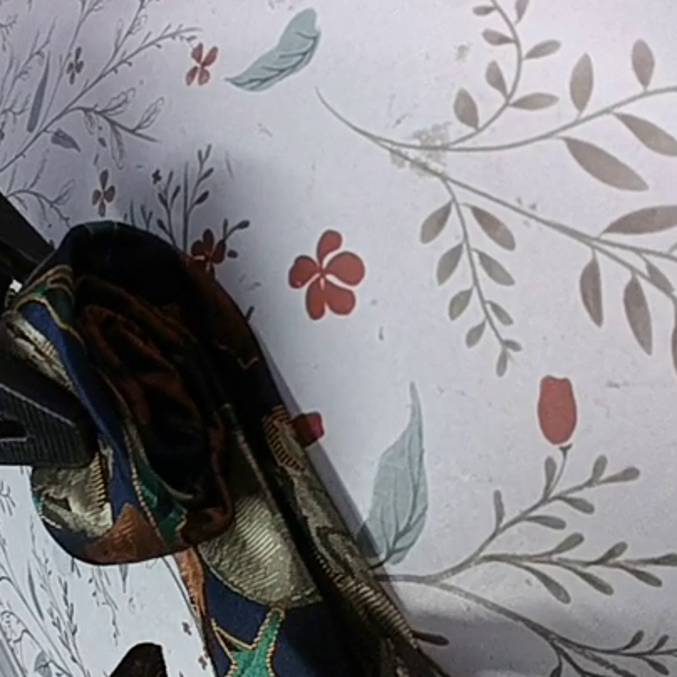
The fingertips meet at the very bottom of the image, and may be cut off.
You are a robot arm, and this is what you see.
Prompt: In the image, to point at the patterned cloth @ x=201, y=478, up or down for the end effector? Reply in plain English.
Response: Aiming the end effector at the patterned cloth @ x=201, y=478 requires, in the camera image, a move up.

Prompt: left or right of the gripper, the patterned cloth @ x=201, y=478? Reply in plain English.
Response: Relative to the gripper, the patterned cloth @ x=201, y=478 is on the left.

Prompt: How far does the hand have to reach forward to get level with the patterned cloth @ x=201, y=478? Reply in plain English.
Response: The along-axis distance from the fingertips to the patterned cloth @ x=201, y=478 works out to 2.5 cm.

